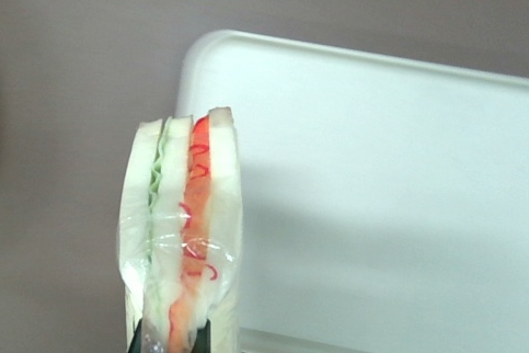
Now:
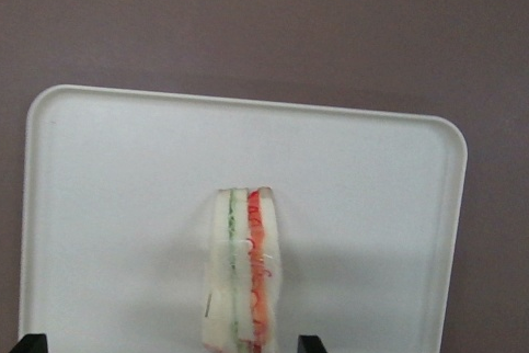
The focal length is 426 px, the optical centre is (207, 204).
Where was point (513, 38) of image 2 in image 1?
out of view
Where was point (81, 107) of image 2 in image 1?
[243, 57]
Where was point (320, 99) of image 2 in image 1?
[510, 70]
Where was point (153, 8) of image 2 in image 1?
out of view
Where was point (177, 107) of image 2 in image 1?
[348, 66]
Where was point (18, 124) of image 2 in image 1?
[172, 69]
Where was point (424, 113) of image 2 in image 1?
out of view
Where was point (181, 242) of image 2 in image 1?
[329, 211]
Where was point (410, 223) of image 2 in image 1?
out of view
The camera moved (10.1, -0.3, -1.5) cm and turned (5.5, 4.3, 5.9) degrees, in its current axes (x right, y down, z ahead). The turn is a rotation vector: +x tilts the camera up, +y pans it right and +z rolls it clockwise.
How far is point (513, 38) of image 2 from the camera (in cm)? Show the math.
Same point in image 1: out of view, so can't triangulate
Estimated depth ≈ 36.0 cm
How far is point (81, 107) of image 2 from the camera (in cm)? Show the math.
Same point in image 1: (243, 57)
Lens distortion: small
Corrected for the turn = (243, 57) rotated by (-5.5, -4.3, -5.9) degrees = (198, 100)
Shift in x = 198 - 81 = 117 px
Pixels from centre = 198 - 207 = -9 px
Depth = (focal length * move right - pixels from centre * move ahead) / shift = (426 * 10.1 - (-9) * (-1.5)) / 117 = (4302.6 - 13.5) / 117 = 4289.1 / 117 = 36.7 cm
